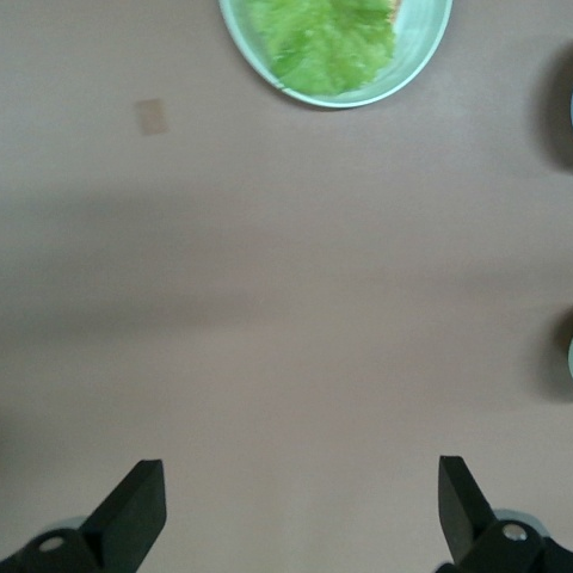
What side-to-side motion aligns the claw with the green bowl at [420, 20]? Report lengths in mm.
90 millimeters right

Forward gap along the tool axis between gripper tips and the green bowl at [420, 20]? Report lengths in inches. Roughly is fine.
11 inches

